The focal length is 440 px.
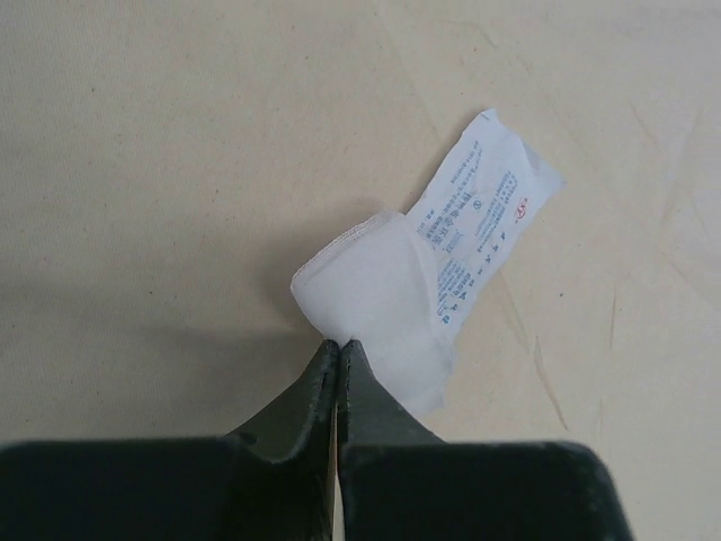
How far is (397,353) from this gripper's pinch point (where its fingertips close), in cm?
2.3

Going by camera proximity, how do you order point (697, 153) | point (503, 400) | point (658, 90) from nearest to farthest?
point (503, 400) < point (658, 90) < point (697, 153)

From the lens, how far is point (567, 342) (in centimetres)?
22.2

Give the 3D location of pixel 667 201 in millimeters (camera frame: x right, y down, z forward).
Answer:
(169, -41, 245)

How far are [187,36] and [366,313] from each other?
0.101 meters

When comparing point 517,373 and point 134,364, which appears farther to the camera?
point 517,373

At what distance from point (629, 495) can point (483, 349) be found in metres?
0.168

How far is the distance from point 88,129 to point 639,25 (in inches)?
9.67

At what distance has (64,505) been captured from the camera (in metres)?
0.030

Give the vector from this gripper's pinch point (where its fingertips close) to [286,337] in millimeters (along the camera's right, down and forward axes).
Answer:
(-20, -2, 5)

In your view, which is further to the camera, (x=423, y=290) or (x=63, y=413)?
(x=423, y=290)

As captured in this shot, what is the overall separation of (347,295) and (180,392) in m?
0.062

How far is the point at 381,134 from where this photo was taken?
6.28 inches

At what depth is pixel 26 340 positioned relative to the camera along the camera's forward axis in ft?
0.394

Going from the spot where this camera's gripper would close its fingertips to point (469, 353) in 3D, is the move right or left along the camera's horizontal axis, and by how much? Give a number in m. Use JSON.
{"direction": "right", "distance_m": 0.052}

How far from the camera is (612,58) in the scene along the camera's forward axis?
20.9 centimetres

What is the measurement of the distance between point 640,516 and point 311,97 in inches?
12.46

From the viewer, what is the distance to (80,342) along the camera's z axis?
0.126m

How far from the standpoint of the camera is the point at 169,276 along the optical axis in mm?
134

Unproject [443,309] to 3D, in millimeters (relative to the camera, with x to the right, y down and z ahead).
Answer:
(30, 14, 177)

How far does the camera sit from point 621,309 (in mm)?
239

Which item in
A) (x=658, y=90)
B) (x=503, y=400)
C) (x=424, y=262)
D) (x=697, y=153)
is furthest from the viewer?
(x=697, y=153)

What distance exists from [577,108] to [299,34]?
0.135 metres

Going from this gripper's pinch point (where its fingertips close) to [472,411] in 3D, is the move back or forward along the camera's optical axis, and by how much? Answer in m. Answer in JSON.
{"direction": "forward", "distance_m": 0.048}

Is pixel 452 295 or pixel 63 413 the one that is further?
pixel 452 295

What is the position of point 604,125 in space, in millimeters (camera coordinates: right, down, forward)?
(116, -73, 213)

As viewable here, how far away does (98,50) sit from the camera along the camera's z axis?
119mm
